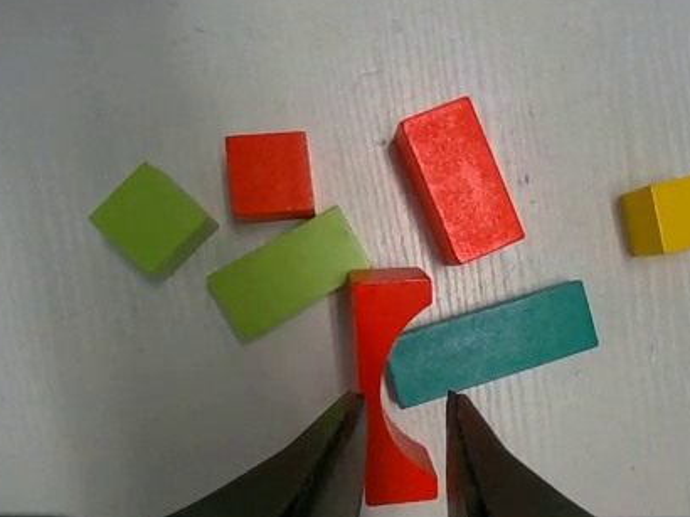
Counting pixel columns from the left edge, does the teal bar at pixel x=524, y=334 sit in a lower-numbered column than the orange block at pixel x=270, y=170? no
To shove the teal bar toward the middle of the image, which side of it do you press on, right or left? right
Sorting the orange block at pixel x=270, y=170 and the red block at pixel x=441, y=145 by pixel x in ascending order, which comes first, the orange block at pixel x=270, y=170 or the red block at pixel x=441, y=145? the orange block
